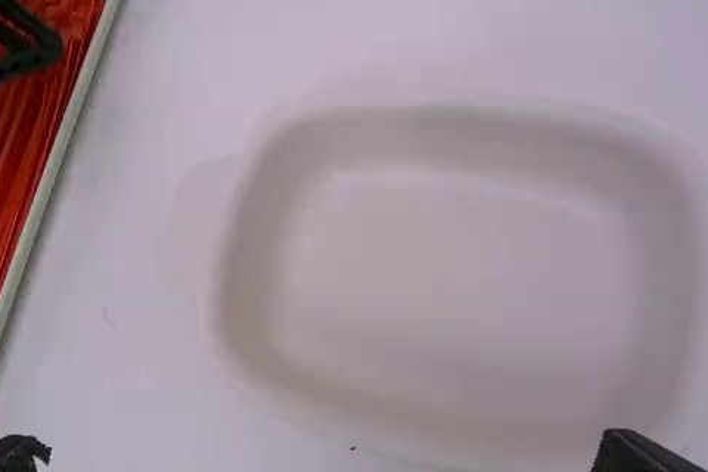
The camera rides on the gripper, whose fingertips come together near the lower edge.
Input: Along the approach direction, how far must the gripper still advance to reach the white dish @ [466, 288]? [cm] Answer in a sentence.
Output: Measured along the approach axis, the fingertips are short of the white dish @ [466, 288] by 15.5cm.
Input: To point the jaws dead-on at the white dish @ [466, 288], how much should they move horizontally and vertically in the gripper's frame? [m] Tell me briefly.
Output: You'd move 0.065m right and 0.053m down.
